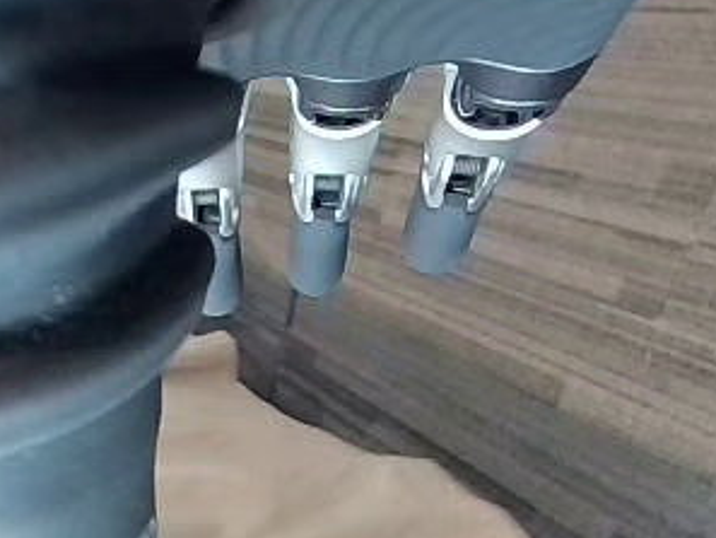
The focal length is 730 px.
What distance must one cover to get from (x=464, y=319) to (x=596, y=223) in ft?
0.513

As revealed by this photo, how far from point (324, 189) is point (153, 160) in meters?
0.123

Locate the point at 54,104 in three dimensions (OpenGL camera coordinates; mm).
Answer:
(-21, 11, -48)

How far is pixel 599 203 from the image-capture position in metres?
0.682

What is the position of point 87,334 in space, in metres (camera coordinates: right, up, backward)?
(-0.022, -0.005, -0.057)

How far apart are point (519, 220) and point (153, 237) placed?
0.693m

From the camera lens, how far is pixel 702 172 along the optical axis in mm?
626

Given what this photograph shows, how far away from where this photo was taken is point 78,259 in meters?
0.054

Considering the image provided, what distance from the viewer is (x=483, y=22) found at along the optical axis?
0.093 meters

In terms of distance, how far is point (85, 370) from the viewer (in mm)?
56

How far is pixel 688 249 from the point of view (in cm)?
62.7

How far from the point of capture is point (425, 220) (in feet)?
0.588

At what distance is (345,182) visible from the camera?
0.175 meters

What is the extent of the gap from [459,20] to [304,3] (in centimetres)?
2.2

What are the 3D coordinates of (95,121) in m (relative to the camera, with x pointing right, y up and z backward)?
(-0.019, 0.011, -0.051)

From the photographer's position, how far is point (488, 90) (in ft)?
0.438

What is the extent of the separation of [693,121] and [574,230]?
0.120 meters
